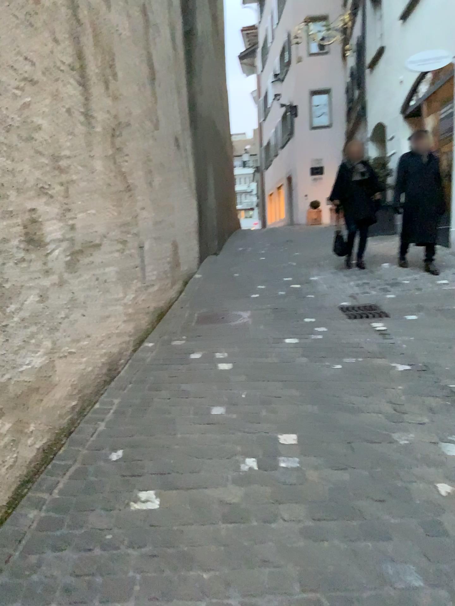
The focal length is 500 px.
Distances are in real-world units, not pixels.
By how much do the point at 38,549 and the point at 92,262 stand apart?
64.4 inches

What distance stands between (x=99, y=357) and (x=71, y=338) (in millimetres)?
436

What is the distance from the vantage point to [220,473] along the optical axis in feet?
6.98

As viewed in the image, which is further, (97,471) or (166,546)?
(97,471)

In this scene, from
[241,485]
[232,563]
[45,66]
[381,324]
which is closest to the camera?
[232,563]

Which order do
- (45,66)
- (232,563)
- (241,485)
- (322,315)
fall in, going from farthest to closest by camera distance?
(322,315) → (45,66) → (241,485) → (232,563)

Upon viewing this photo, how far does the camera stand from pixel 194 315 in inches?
189

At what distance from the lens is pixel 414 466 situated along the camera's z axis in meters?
2.16

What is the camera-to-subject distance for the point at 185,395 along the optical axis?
2.94 m

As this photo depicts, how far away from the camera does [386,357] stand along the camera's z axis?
346cm

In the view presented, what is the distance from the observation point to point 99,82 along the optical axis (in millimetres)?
3295

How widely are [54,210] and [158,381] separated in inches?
49.5

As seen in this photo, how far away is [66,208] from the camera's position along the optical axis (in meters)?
2.61

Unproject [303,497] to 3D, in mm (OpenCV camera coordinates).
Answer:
(299, 781, 1962)

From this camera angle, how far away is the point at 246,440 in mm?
2404

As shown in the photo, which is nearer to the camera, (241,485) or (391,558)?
(391,558)

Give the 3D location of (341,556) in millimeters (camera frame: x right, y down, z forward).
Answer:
(378, 856, 1661)

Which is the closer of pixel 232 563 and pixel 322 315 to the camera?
pixel 232 563

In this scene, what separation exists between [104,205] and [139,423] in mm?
1419

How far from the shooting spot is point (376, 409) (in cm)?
269

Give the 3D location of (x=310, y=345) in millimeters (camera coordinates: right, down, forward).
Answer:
(625, 367, 3760)

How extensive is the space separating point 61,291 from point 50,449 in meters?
0.75

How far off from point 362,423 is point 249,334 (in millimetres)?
1673
